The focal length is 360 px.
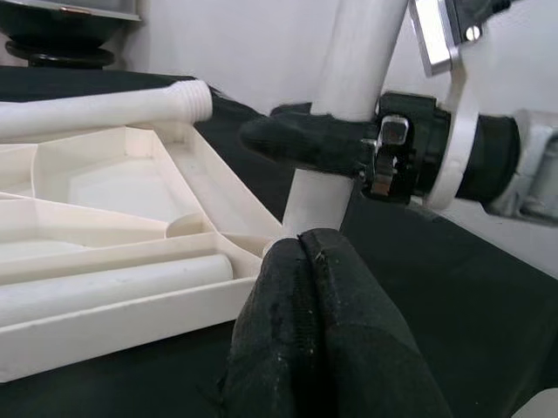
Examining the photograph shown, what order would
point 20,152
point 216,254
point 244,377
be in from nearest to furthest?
point 244,377 → point 216,254 → point 20,152

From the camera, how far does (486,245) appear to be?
16.69 inches

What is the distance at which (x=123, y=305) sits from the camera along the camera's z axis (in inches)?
7.26

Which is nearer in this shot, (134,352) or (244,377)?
(244,377)

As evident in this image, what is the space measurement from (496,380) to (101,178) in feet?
1.247

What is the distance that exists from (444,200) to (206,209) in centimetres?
22.1

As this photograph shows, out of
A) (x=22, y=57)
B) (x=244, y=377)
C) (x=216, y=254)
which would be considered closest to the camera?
(x=244, y=377)

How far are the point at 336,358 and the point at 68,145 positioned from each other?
0.393m

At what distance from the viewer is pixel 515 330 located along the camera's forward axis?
0.299 m

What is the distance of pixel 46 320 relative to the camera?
0.557 ft

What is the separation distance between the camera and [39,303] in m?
0.194

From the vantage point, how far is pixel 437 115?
0.187 meters

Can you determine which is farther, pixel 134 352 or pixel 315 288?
pixel 134 352

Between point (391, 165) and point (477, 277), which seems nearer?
point (391, 165)

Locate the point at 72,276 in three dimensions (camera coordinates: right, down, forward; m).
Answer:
(-0.126, 0.038, 0.216)

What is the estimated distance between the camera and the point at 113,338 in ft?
0.628

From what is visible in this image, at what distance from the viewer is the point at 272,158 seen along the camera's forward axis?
0.658ft

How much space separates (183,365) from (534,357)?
264 millimetres

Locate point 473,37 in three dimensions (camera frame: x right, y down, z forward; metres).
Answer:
(0.090, -0.084, 0.168)

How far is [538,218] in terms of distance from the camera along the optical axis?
185mm

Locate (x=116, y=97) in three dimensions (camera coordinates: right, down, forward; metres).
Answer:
(-0.200, -0.140, 0.428)

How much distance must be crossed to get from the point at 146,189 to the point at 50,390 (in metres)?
0.210

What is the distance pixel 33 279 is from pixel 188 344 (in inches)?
3.98
